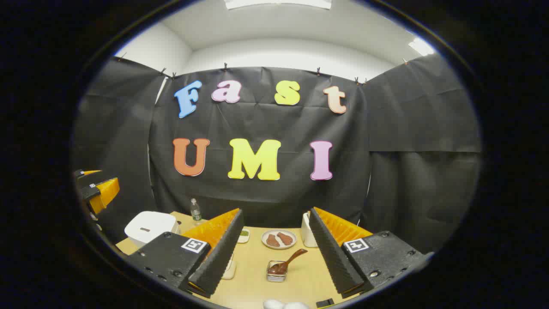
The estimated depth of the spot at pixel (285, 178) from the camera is 0.920 m.
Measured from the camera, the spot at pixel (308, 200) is 0.918 m away.
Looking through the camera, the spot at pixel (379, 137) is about 0.842 m away.
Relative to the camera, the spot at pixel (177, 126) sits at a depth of 0.831 m.
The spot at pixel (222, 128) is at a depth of 0.902 m.
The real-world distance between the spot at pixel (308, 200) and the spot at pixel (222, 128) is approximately 0.841 m.
